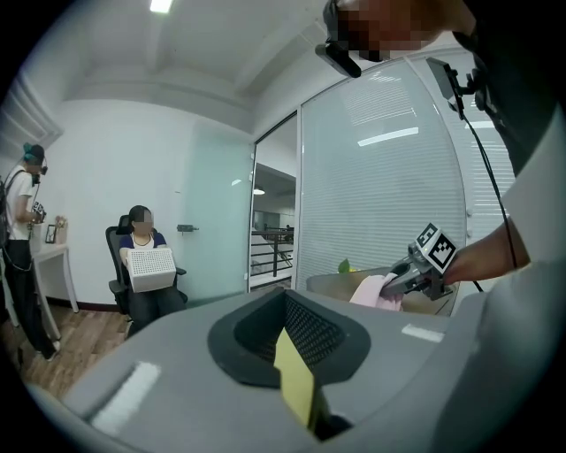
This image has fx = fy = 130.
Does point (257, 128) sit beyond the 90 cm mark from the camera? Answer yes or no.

Yes

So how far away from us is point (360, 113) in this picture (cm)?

The camera is 74.7 cm from point (360, 113).

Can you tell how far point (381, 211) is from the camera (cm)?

The depth is 68.5 cm.

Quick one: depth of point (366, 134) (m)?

Point (366, 134) sits about 0.733 m away.

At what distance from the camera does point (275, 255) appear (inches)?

Its depth is about 98.3 in.

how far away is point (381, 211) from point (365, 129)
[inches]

Straight line: 23.2 in.

